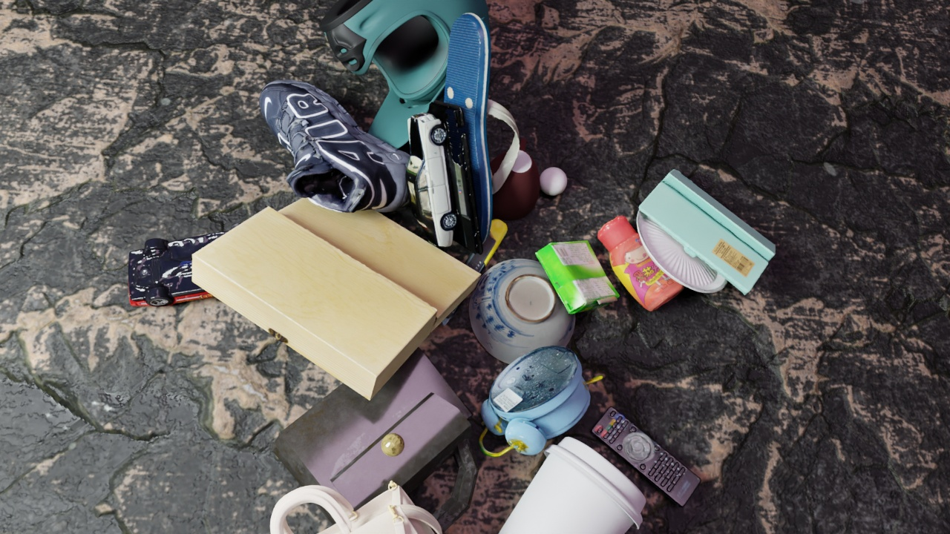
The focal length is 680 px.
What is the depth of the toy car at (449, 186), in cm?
85.9
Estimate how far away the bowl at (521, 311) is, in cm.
88.7
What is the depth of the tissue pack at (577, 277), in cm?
89.9
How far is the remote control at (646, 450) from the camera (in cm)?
85.0
